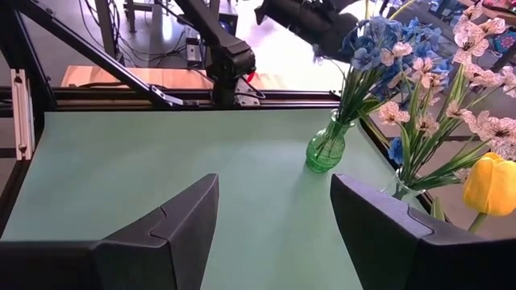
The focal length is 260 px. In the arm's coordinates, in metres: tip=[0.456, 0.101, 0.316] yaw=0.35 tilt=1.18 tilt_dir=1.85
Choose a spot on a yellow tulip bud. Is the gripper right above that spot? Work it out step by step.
Yellow tulip bud: pixel (490, 184)
Going straight down, the gripper lands: below the image
Error right in the image ≈ 0.160 m
Error up in the image ≈ 0.046 m
Image right, in the arm's axes = (cos(yaw), sin(yaw)) = (cos(0.35), sin(0.35)) = (0.939, 0.343)
Image up, in the arm's axes = (-sin(yaw), cos(yaw)) = (-0.343, 0.939)
Move = error right · image right + error up · image up = 0.160 · (0.939, 0.343) + 0.046 · (-0.343, 0.939) = (0.134, 0.098) m
Goal = tip + move = (0.456, 0.101) + (0.134, 0.098) = (0.590, 0.199) m
Distance to move = √(0.134² + 0.098²) = 0.166 m
Lined up (within 0.02 m)? 0.166 ≥ 0.02, so no
